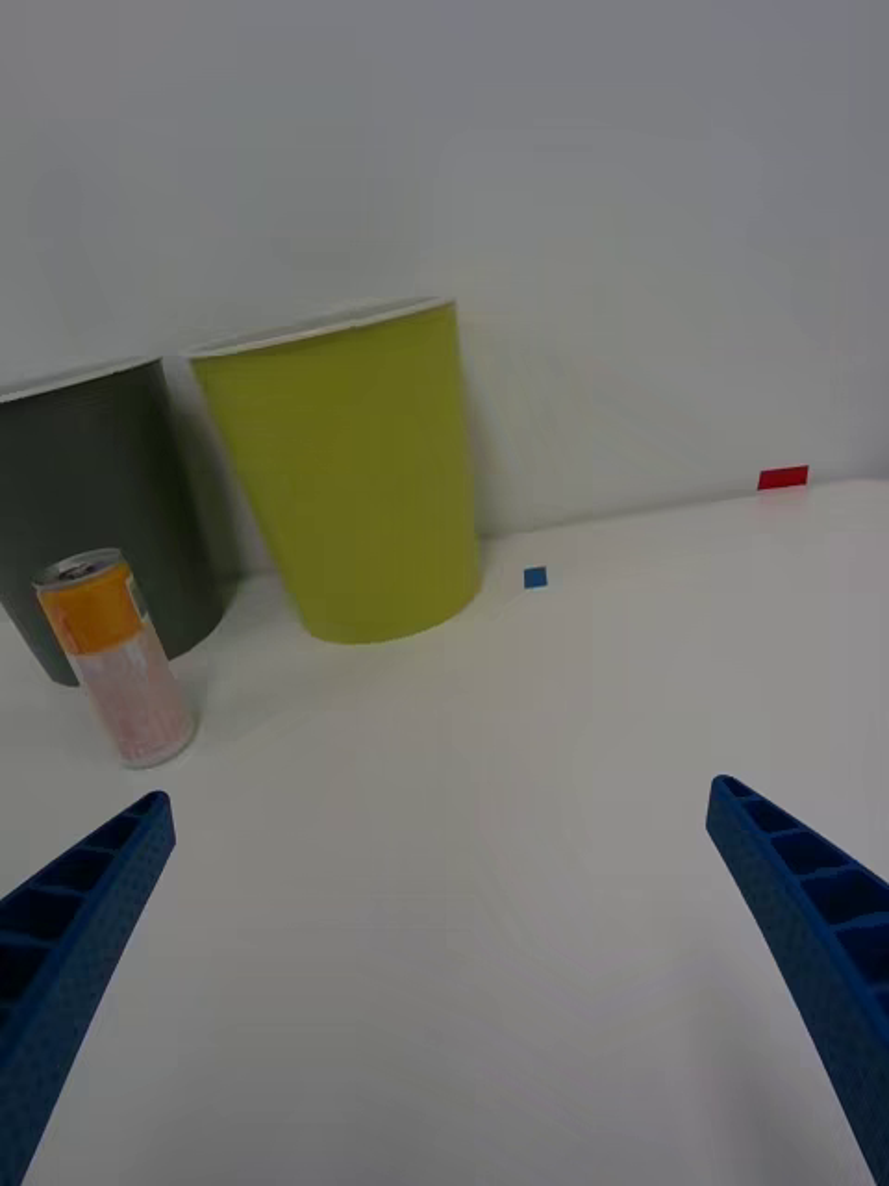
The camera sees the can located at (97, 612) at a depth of 417 millimeters.
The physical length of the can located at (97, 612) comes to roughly 138 millimeters.
